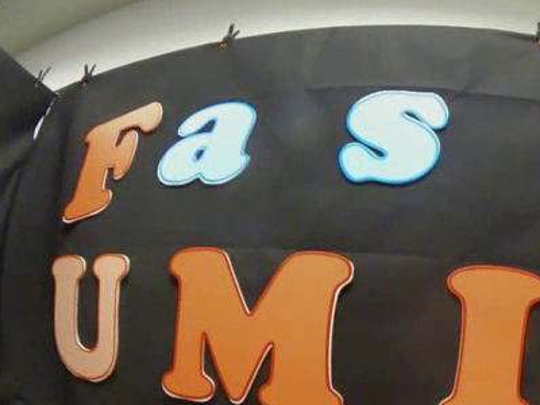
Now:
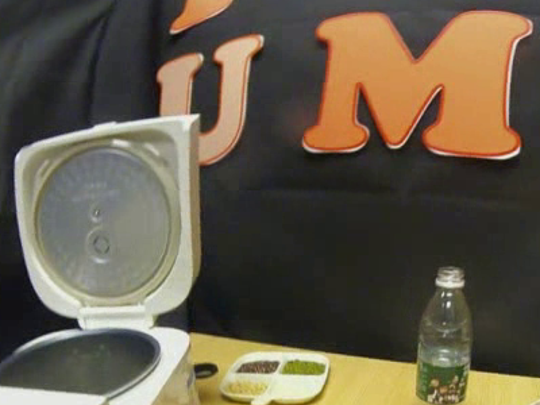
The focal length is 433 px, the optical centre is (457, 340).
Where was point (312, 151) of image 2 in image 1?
[170, 395]
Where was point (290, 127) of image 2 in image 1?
[158, 358]
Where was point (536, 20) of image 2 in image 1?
[359, 261]
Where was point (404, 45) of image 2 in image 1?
[240, 292]
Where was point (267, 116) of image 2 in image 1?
[140, 341]
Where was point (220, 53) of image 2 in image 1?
[97, 266]
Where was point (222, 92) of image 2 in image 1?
[99, 311]
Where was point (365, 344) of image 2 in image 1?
out of view
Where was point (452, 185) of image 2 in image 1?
out of view
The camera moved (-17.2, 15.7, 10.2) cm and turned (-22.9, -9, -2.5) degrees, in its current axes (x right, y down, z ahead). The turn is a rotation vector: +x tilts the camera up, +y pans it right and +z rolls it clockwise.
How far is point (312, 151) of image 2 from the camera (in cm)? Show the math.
In image 1: (170, 395)
Lens distortion: too large to triangulate
Depth ≈ 63.4 cm
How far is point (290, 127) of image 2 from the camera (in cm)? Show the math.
In image 1: (158, 358)
Lens distortion: too large to triangulate
Depth ≈ 61.5 cm
